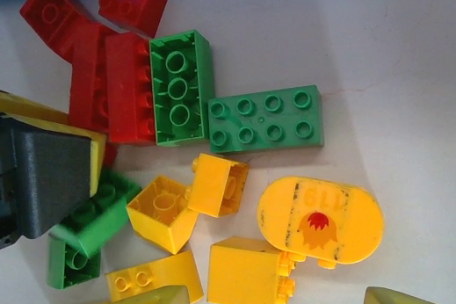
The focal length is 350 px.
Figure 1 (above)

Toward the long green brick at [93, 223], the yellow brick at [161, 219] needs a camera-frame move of 4 cm left, 0 cm down and 0 cm forward.
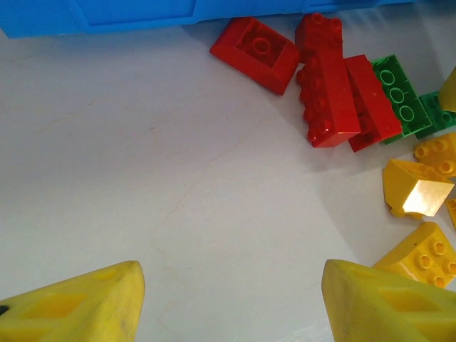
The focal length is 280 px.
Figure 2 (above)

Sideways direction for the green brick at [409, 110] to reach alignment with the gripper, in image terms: left.
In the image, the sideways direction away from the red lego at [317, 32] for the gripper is left.
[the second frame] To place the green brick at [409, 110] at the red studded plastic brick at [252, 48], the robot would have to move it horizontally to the left in the image.
